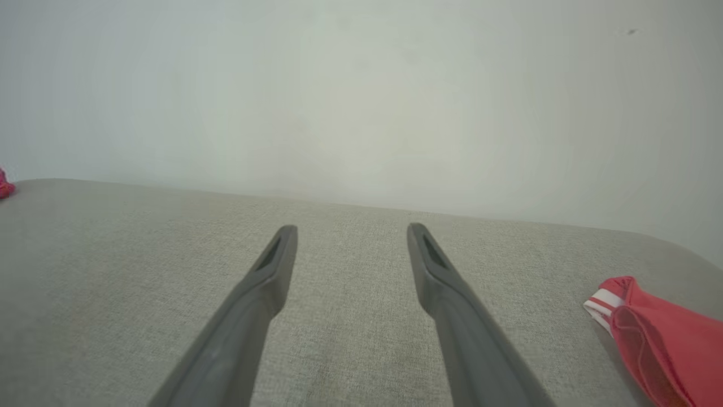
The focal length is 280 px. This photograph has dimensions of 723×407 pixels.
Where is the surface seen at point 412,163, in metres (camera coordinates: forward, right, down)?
(0.443, 0.079, -0.098)

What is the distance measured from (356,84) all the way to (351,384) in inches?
14.94

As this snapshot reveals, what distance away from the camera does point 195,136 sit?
496mm

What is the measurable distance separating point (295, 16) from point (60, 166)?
0.674 meters

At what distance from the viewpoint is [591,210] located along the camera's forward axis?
42.1 cm

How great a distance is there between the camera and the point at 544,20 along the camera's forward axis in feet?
1.053

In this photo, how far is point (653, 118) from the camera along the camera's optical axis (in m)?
0.346

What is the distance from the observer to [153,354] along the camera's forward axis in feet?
0.560

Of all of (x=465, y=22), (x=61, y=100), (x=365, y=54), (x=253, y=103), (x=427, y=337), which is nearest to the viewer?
(x=427, y=337)

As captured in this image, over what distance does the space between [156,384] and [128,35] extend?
1.781ft

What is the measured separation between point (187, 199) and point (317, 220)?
183mm

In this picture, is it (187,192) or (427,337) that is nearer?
(427,337)

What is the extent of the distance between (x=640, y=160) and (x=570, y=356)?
369 millimetres

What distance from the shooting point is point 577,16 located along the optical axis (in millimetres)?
312

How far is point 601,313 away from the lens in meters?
0.194

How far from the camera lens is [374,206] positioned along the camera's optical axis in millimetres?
496

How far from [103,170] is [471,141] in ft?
2.453

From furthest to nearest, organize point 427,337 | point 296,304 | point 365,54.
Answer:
point 365,54
point 296,304
point 427,337

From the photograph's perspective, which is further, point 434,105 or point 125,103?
point 125,103

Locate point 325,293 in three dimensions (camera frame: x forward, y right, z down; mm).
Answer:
(214, -29, 53)

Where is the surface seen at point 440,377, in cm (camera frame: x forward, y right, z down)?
(16.1, 4.6, 9.0)

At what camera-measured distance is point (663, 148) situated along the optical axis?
360mm

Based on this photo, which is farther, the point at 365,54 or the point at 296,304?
the point at 365,54
